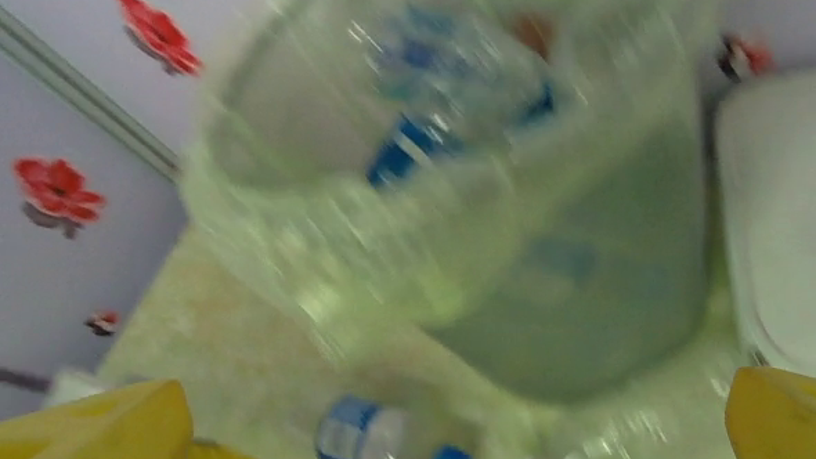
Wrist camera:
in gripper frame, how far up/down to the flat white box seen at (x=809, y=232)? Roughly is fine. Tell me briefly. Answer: Go 8 cm down.
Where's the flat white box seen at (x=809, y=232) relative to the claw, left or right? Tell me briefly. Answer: Easy: right.
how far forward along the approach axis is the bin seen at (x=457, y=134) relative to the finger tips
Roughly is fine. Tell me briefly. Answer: Estimated 23 cm.
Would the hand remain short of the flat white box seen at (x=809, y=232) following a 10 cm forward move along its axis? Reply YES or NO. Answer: YES
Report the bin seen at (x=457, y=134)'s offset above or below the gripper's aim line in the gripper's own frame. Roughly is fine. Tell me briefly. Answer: Go 3 cm down.
